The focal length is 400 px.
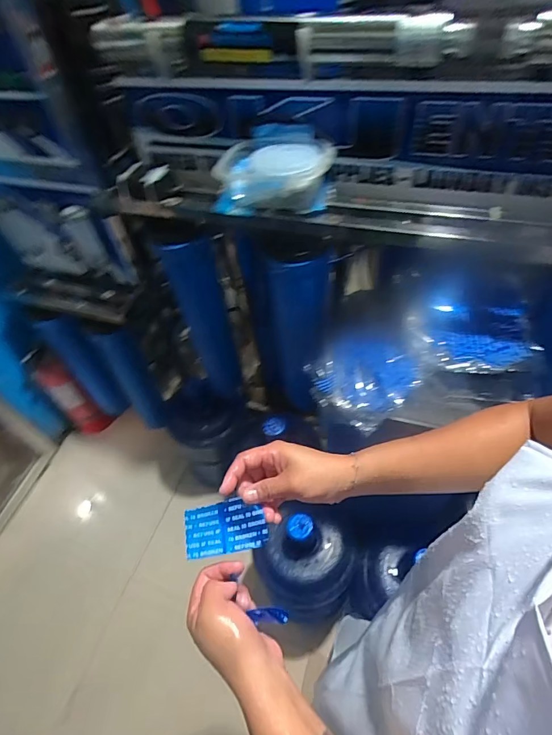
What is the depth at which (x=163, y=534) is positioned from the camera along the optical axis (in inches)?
55.18

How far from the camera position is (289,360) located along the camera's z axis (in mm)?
1421

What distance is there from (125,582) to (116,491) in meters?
0.41

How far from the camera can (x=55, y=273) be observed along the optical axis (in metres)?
1.12

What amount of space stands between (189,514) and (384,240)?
0.51 metres

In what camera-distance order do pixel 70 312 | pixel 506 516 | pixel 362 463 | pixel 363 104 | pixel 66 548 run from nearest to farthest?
pixel 506 516 < pixel 362 463 < pixel 363 104 < pixel 70 312 < pixel 66 548

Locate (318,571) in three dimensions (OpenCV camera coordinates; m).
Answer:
(0.098, 0.468, 0.919)

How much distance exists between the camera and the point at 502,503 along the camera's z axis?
0.28m

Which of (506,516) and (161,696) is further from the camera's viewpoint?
(161,696)

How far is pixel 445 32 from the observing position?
20.64 inches

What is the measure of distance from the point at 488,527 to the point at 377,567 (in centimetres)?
81.0

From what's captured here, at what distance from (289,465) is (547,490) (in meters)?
0.22

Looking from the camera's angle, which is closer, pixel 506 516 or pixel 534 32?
pixel 506 516

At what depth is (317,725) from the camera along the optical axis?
0.30 metres

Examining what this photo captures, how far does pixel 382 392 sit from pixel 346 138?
1.381ft

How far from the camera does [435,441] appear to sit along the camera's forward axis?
442 millimetres

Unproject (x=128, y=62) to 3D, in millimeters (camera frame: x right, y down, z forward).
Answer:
(-241, -499, 658)

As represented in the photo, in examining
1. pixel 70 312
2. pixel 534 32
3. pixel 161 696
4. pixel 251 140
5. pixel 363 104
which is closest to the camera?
pixel 534 32

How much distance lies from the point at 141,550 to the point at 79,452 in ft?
1.66

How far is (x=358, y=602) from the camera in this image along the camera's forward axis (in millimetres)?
1027

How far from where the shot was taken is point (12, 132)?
0.85 m

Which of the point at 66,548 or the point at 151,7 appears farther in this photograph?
the point at 66,548

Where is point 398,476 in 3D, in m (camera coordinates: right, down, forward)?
(0.130, 0.115, 0.425)
